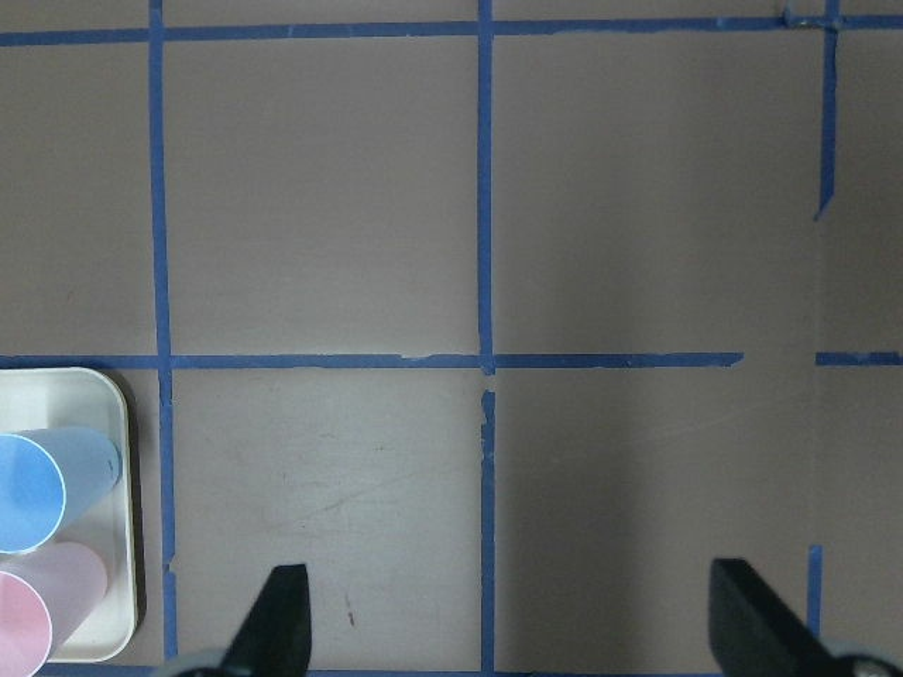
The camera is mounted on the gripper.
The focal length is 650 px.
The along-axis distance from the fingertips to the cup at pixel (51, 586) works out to 26.0cm.
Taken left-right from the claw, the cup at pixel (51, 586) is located 28.1cm to the left.
